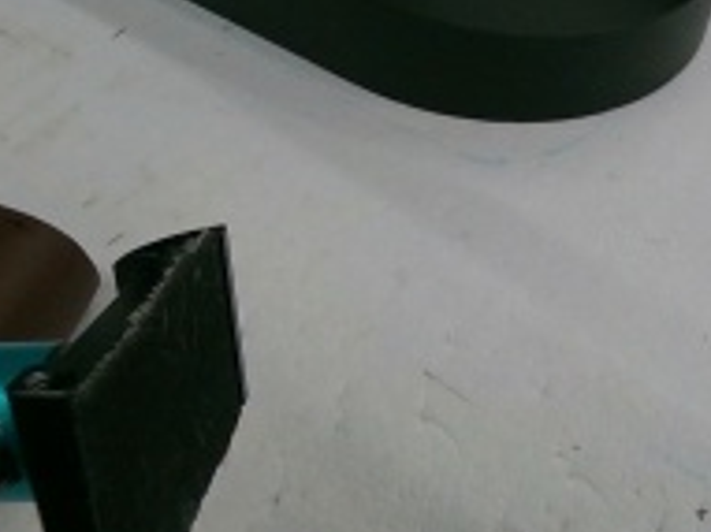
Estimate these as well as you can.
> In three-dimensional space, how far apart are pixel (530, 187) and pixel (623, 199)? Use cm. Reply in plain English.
roughly 2.5 cm
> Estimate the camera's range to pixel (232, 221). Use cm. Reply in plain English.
Around 20.8 cm.
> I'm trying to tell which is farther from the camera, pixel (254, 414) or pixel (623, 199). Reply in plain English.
Pixel (623, 199) sits farther back.
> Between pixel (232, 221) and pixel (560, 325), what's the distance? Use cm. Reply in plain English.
Around 8.5 cm, point to point.
